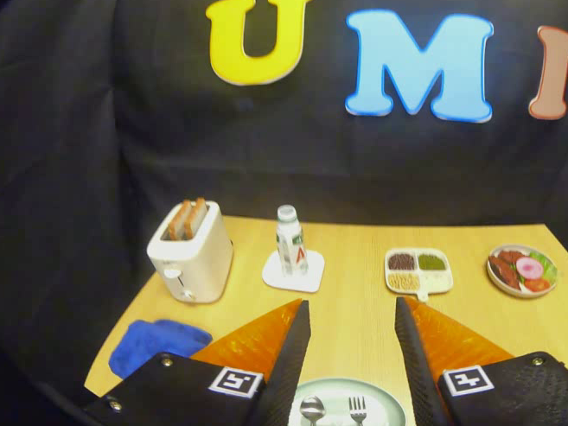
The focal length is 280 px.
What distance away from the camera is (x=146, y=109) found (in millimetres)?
696

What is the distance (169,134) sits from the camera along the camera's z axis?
722 mm

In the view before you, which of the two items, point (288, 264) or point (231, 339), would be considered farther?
point (288, 264)

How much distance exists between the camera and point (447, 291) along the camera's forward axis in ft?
1.642

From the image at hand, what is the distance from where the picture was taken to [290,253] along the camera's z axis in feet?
1.713

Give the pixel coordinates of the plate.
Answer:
(387, 423)

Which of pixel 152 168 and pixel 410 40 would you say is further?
pixel 152 168

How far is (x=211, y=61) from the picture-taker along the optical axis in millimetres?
569

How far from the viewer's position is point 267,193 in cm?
74.9

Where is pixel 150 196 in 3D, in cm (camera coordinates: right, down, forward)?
(-47.0, -5.0, 88.6)

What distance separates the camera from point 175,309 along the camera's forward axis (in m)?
0.524

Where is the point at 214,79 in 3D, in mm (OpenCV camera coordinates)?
(-191, -360, 595)

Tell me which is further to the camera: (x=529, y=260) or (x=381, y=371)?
(x=529, y=260)

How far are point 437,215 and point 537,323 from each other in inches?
16.98

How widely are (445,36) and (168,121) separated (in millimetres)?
737

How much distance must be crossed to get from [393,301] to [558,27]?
2.813ft

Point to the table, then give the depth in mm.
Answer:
[350,335], 456 mm

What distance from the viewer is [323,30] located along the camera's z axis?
46.4cm

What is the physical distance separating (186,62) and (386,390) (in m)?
0.900
